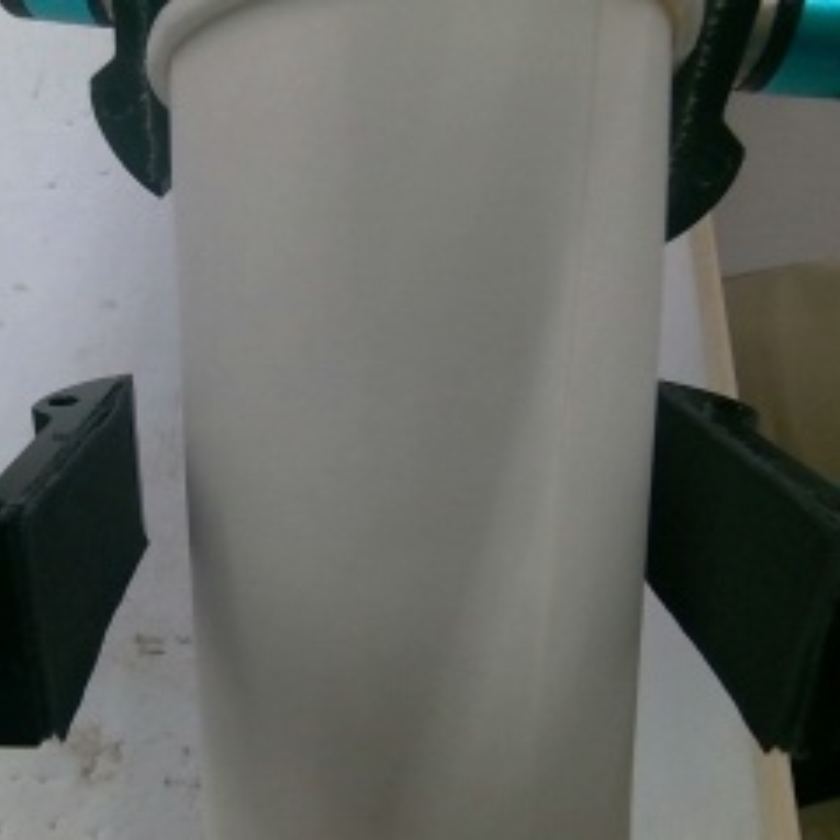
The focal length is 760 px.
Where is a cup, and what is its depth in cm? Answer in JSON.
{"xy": [414, 351], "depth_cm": 6.2}
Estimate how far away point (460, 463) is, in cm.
6.4
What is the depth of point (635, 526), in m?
0.072
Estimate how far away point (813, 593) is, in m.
0.062
